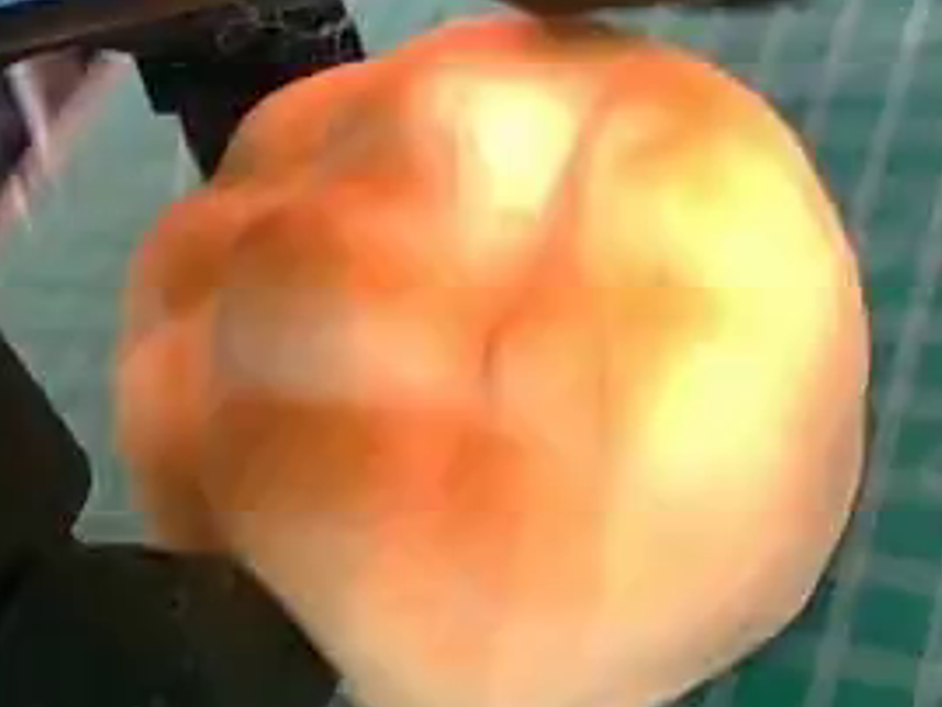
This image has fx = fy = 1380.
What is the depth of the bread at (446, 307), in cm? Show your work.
Actual span ≈ 6.5 cm
Endpoints: (240, 135), (802, 604)
Span in the image = √((802 - 240)² + (604 - 135)²) = 732 px
Distance = focal length × actual span / span in the image = 1380 × 6.5 / 732 = 12.3 cm
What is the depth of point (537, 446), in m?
0.11
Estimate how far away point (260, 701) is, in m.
0.11
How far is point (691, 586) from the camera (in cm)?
11.3
